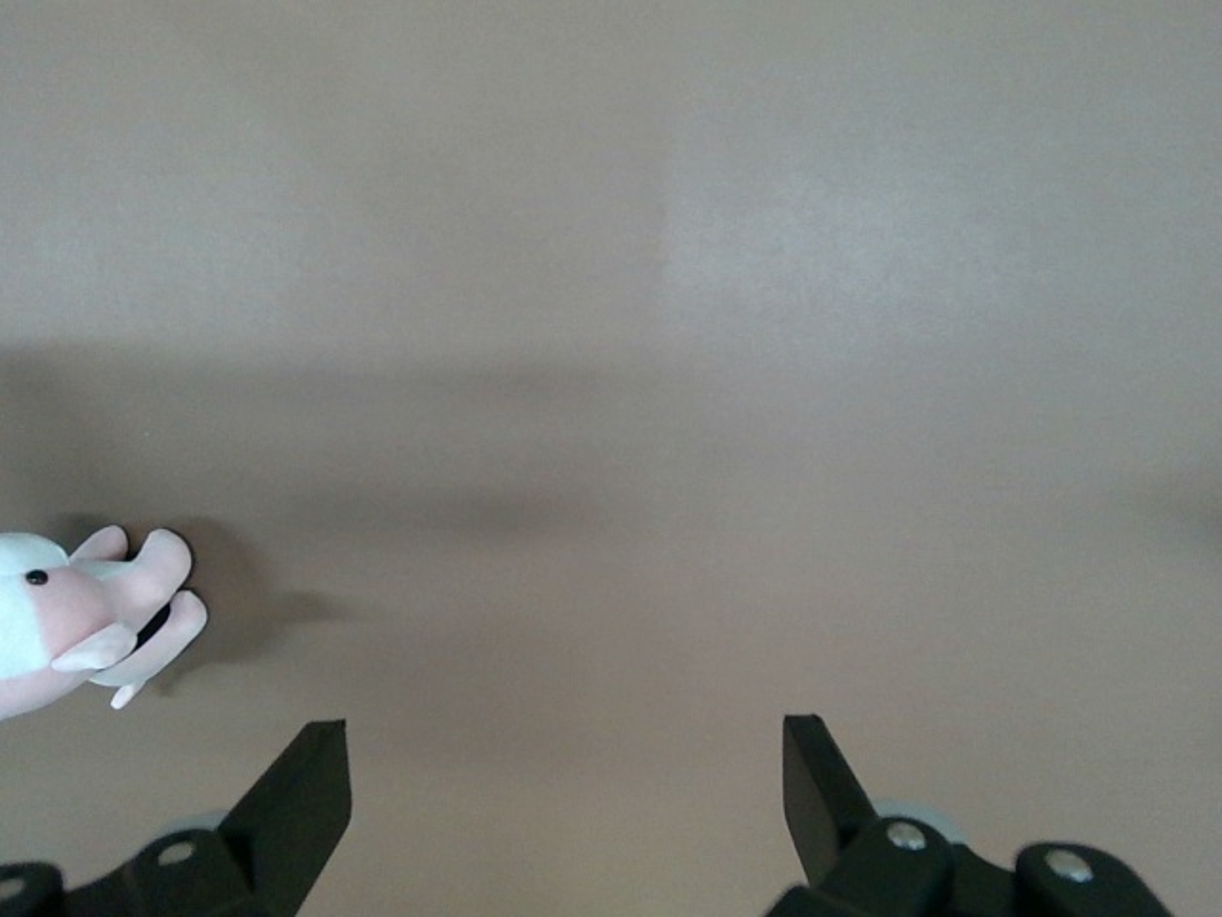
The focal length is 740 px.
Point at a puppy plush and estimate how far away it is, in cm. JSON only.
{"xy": [86, 621], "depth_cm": 47.5}
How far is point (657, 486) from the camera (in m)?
0.546
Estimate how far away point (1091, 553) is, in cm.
52.7
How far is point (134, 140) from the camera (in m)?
0.525
